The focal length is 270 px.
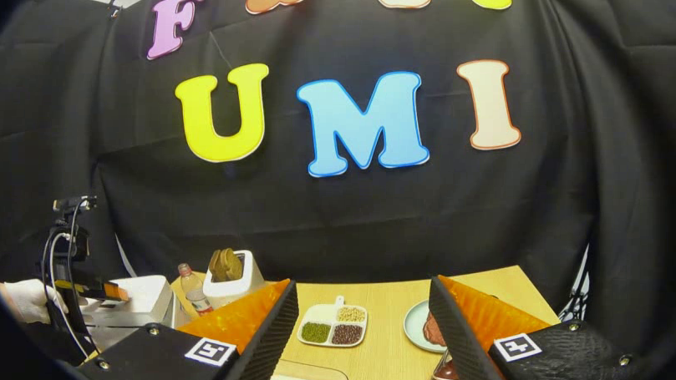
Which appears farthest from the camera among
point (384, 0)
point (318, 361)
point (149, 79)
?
point (149, 79)

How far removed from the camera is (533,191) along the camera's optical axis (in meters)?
0.695

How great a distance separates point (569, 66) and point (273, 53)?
3.216 ft

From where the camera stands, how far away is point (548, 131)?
64.8 cm

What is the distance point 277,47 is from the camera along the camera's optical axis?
2.224ft

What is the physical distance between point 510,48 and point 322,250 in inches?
37.59

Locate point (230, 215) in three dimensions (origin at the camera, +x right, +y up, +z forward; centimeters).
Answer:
(-34.5, -9.5, 81.0)

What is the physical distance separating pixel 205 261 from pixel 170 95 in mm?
672

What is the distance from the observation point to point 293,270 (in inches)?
32.78

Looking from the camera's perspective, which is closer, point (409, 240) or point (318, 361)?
point (318, 361)

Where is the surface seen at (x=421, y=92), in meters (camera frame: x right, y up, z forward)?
(0.232, 0.310, 0.681)

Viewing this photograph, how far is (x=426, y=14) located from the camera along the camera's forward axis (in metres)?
0.624

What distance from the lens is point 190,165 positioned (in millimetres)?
787

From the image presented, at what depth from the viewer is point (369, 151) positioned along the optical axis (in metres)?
0.729

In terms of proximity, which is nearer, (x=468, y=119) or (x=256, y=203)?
(x=468, y=119)

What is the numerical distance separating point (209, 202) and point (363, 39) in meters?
0.744

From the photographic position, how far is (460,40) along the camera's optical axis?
63.3 centimetres
